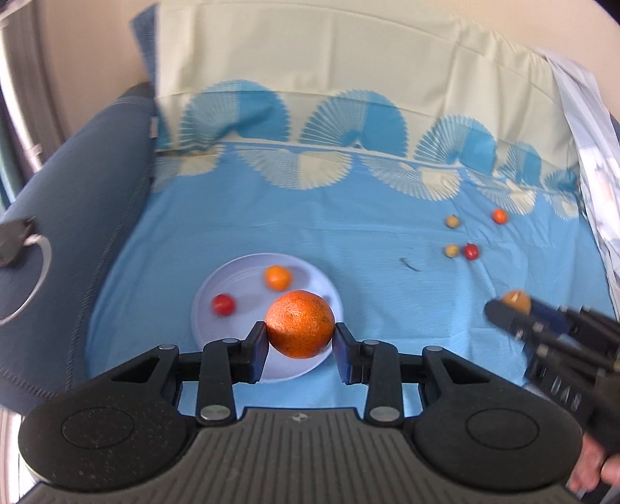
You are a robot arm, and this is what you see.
Operator: Moving a pointer leftward across the image, is the tan fruit at (452, 221) reached after the small orange fruit at (277, 277)?
Robot: No
Operator: In a mirror-image copy of the picture, is the tan fruit at (452, 221) farther right than the small orange fruit at (277, 277)?
Robot: No
